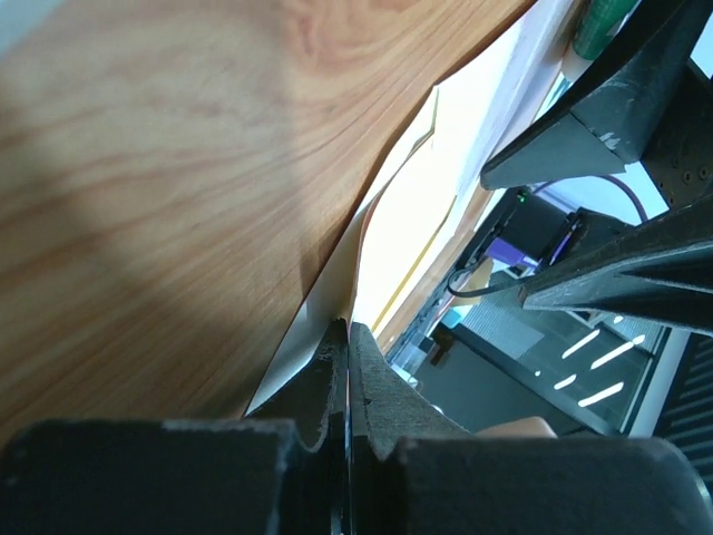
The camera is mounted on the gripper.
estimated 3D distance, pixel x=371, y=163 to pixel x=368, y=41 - 3 centimeters.
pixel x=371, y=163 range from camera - 9 centimeters.
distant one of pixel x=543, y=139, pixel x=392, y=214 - Pixel x=543, y=139.
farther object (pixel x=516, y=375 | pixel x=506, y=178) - Pixel x=516, y=375.
